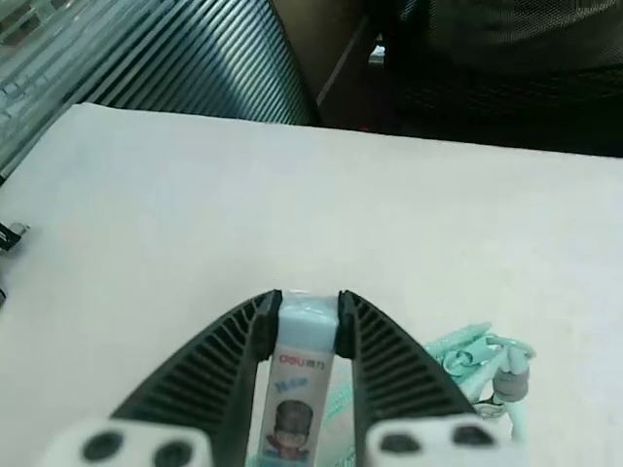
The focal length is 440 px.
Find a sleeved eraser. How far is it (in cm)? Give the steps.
Location: (295, 384)
Endpoints: (269, 377), (328, 386)
Size in pixels = sqrt((328 - 269)^2 + (386 - 377)^2) = 60 px
Actual size ≈ 1.8 cm
Distance = focal length * actual size / size in pixels = 440 * 1.8 / 60 = 13.2 cm
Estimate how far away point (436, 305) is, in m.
0.379
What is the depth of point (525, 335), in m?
0.353
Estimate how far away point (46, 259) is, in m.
0.496
